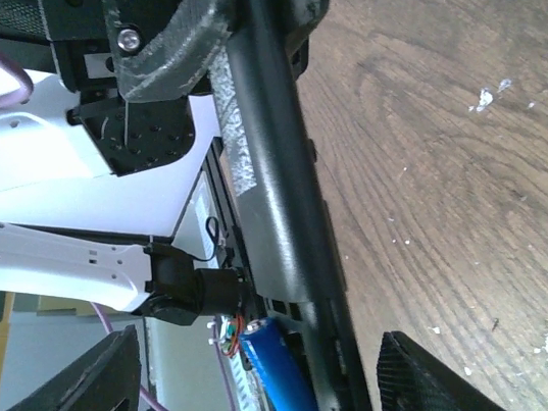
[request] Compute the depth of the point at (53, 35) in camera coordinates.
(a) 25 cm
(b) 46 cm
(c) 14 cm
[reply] c
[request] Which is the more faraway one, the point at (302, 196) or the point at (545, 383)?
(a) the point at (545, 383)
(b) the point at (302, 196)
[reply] a
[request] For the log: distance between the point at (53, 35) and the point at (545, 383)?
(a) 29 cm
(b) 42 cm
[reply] a
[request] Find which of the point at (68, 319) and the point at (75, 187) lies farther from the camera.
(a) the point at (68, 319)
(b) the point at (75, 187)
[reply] a
